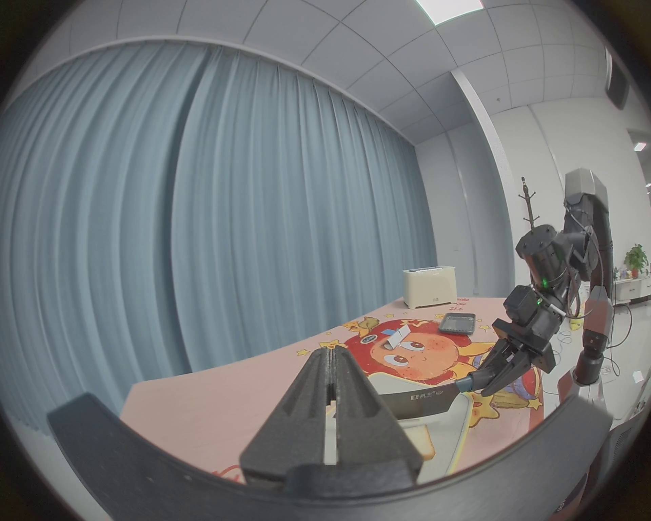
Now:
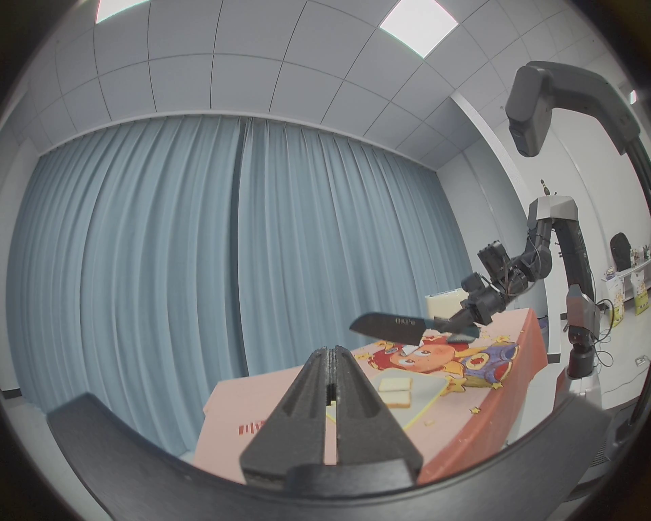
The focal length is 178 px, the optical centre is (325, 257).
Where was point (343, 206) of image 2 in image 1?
[313, 159]
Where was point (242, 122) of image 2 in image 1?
[209, 50]
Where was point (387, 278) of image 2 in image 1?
[354, 247]
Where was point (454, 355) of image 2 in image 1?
[459, 353]
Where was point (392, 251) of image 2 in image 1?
[362, 218]
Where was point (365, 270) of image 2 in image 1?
[331, 236]
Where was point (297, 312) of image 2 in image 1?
[246, 280]
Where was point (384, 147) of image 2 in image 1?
[366, 108]
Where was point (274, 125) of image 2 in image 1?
[245, 57]
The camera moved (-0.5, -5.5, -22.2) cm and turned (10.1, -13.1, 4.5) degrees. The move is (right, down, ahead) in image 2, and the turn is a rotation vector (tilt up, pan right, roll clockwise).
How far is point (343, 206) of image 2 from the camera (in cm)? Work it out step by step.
Match in image 1: (313, 159)
Lens distortion: too large to triangulate
Depth ≈ 161.1 cm
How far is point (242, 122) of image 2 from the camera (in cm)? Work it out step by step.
Match in image 1: (209, 50)
Lens distortion: too large to triangulate
Depth ≈ 144.1 cm
